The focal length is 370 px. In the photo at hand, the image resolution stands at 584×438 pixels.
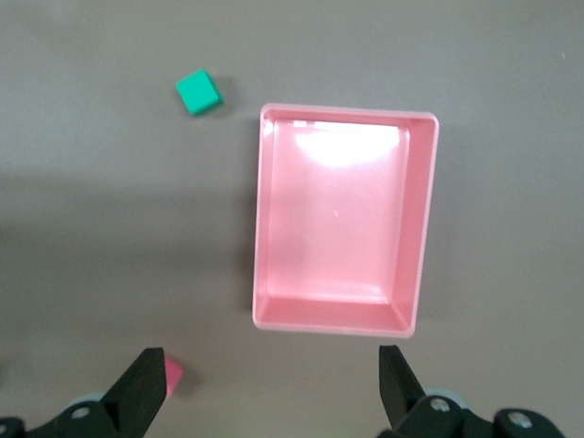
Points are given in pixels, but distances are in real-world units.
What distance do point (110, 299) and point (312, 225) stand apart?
0.39 metres

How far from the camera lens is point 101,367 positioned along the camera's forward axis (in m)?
0.68

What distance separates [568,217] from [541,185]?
7.4cm

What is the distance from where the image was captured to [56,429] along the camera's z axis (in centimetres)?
9.8

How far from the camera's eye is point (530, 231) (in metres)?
0.60

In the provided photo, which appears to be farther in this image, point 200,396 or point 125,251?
point 200,396

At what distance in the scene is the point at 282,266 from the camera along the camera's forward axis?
633 mm

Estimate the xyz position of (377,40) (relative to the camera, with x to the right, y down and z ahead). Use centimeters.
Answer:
(13.3, -27.6, 55.9)

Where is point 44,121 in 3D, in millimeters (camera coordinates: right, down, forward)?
(-410, -162, 603)

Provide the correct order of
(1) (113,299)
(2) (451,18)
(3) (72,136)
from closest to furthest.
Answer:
(2) (451,18)
(3) (72,136)
(1) (113,299)

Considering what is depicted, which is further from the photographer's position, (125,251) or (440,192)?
(125,251)

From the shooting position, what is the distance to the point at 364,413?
676 mm

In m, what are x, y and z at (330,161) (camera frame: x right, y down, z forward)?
(0.063, -0.095, 0.596)

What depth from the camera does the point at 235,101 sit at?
584mm

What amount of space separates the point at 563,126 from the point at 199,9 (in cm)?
60.3

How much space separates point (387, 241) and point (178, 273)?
0.37 meters

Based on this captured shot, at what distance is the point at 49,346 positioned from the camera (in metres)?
0.68

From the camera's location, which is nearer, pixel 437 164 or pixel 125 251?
pixel 437 164

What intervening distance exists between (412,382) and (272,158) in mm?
503

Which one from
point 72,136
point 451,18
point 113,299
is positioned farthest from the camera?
point 113,299

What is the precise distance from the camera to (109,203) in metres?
0.62

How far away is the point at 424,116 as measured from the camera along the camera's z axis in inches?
19.25

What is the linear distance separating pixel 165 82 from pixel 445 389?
2.376 feet
